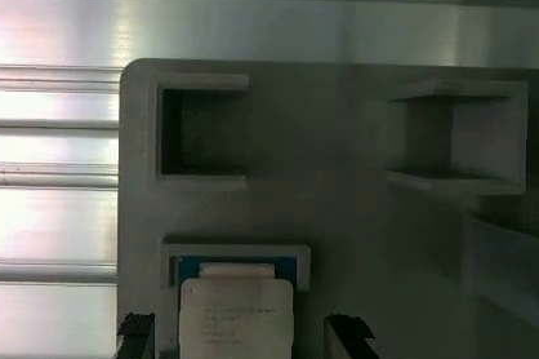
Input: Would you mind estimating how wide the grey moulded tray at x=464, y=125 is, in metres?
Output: 0.046 m
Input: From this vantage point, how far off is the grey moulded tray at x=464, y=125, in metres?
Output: 0.195 m
